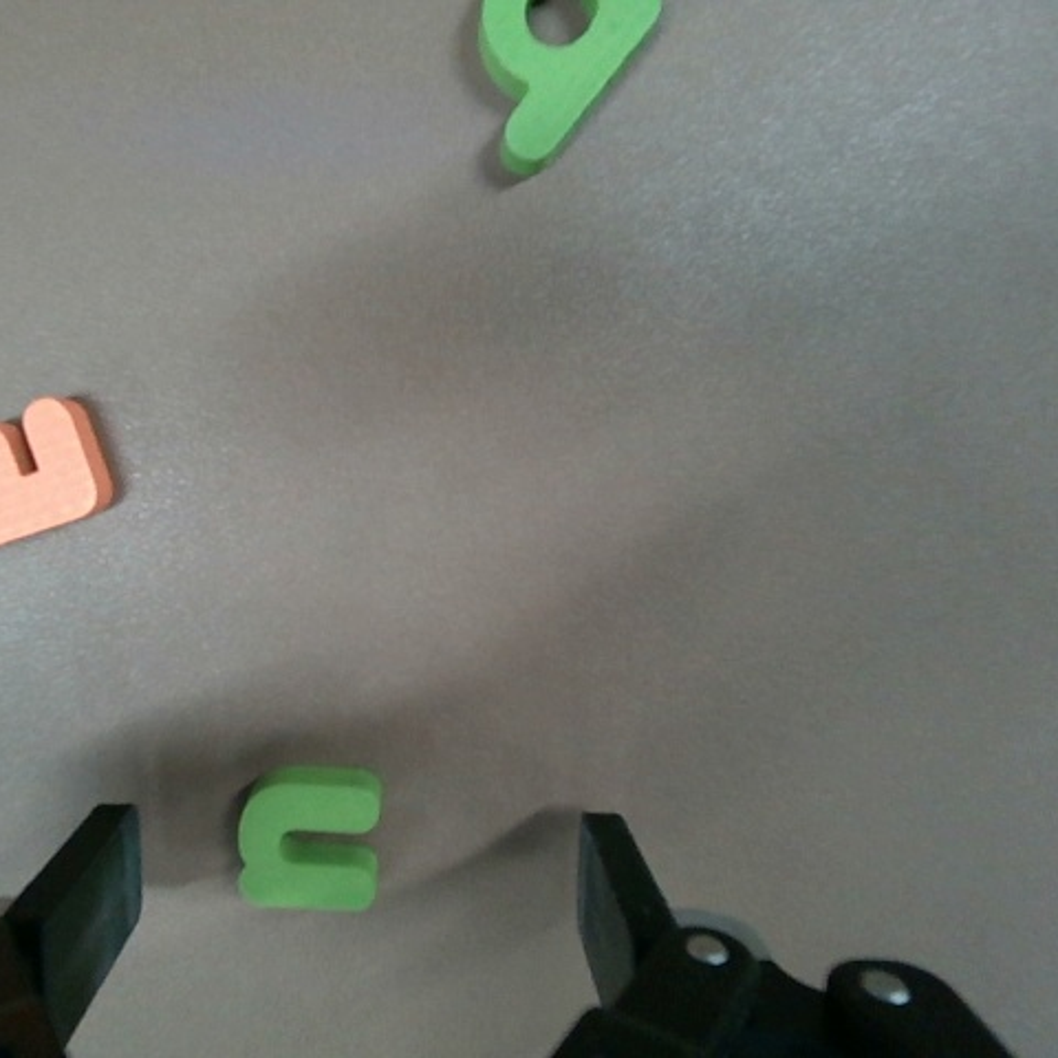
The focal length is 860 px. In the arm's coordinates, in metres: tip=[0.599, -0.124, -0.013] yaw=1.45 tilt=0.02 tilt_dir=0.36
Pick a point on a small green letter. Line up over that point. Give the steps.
Small green letter: at (265, 836)
Going straight down, the gripper lands at: (358, 861)
Gap right in the image ≈ -0.015 m
Gap up in the image ≈ 0.012 m
Image right, in the arm's axes = (cos(yaw), sin(yaw)) = (cos(1.45), sin(1.45)) = (0.121, 0.993)
Image up, in the arm's axes = (-sin(yaw), cos(yaw)) = (-0.993, 0.121)
Move = gap right × image right + gap up × image up = -0.015 × (0.121, 0.993) + 0.012 × (-0.993, 0.121) = (-0.014, -0.013) m
New position = tip + move = (0.599, -0.124) + (-0.014, -0.013) = (0.585, -0.137) m
Length of the move = √((-0.014)² + (-0.013)²) = 0.019 m
Lined up already (within 0.02 m)? 0.019 < 0.02, so yes
